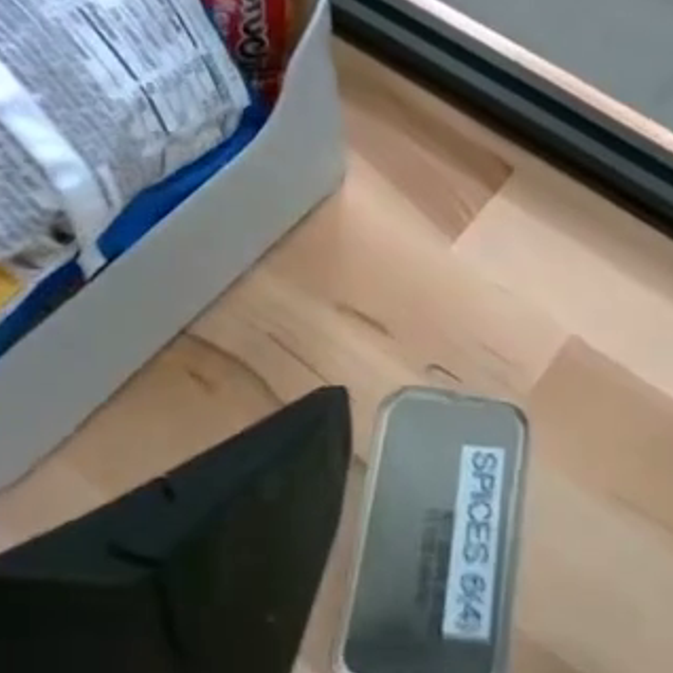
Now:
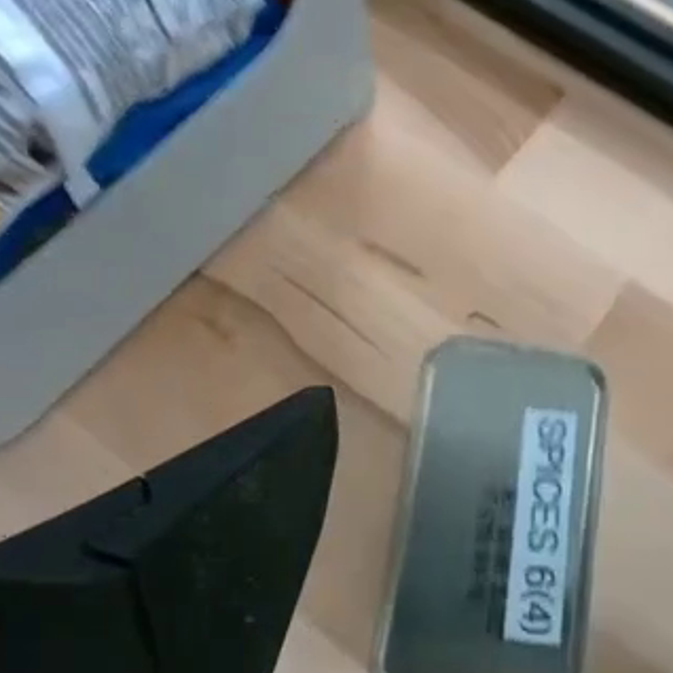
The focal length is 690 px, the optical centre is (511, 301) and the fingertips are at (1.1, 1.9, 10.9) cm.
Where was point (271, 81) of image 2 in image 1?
[258, 164]
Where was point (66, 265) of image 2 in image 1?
[75, 326]
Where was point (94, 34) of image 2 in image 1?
[109, 138]
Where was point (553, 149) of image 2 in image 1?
[504, 218]
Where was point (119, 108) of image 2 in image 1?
[127, 196]
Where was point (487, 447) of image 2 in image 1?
[430, 476]
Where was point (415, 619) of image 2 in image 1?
[370, 618]
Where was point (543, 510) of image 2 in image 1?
[476, 528]
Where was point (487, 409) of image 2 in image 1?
[431, 445]
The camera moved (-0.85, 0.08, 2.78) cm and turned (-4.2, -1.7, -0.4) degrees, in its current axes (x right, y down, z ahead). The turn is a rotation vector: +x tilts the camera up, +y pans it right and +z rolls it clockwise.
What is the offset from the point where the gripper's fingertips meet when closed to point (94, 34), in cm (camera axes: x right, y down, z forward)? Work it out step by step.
In image 1: (109, 138)
Lens distortion: small
With the camera's turn undone = (109, 138) rotated by (4.2, 1.7, 0.4) degrees = (130, 84)
Disparity in y = 84 − 34 = 50 px
Pixels from centre = 84 − 301 = -217 px
Depth = (focal length × move down − pixels from centre × move ahead) / disparity = (690 × 0.08 − (-217) × 2.78) / 50 = (55.2 − (-603.26)) / 50 = 658.46 / 50 = 13.2 cm
Right of the camera ≈ -8.1 cm
Down from the camera ≈ -5.2 cm
Offset = (right, down, depth) − fingertips = (-8.1, -5.2, 13.2) − (1.1, 1.9, 10.9) = (-9.2, -7.1, 2.3) cm
If I closed now, would that point be between the fingertips? no
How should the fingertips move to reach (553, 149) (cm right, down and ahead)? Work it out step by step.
In image 1: (504, 218)
Lens distortion: small
With the camera's turn undone = (504, 218) rotated by (4.2, 1.7, 0.4) degrees = (525, 166)
Disparity in x = 525 − 553 = -28 px
Pixels from centre = 525 − 511 = 14 px
Depth = (focal length × move right − pixels from centre × move ahead) / disparity = (690 × (-0.85) − 14 × 2.78) / (-28) = (-586.5 − 38.92) / (-28) = -625.42 / (-28) = 22.3 cm
Right of the camera = (x − centre x) × depth / focal length = (553 − 511) × 22.3 / 690 = 1.4 cm
Down from the camera = (y − centre y) × depth / focal length = (149 − 301) × 22.3 / 690 = -4.9 cm
Offset = (right, down, depth) − fingertips = (1.4, -4.9, 22.3) − (1.1, 1.9, 10.9) = (0.3, -6.8, 11.4) cm
If I closed now, would that point be between the fingertips? no
